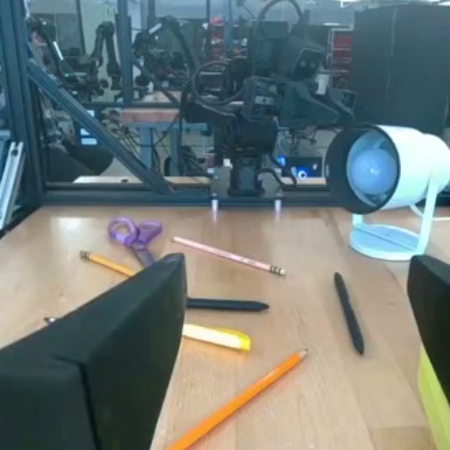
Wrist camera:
Is the target, the orange pencil near (x=201, y=428), left or right of where the fingers are?

Left

Figure out the three-component gripper-frame offset to the yellow pen near (x=226, y=338). Answer in cm.

4.2 cm left, 19.3 cm down, 22.8 cm forward

How far forward of the tool tip is the orange pencil near (x=201, y=428), along the tool axis in cm?

13.2 cm

For pointing straight at the orange pencil near (x=201, y=428), is the needed shift up or down in the camera frame?

Down

